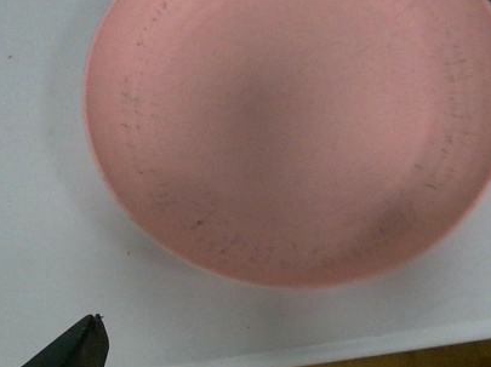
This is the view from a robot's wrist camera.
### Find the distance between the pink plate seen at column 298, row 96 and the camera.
It's roughly 27.6 cm from the lens.

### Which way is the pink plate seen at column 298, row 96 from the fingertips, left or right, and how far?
My estimate is 2.0 cm right.

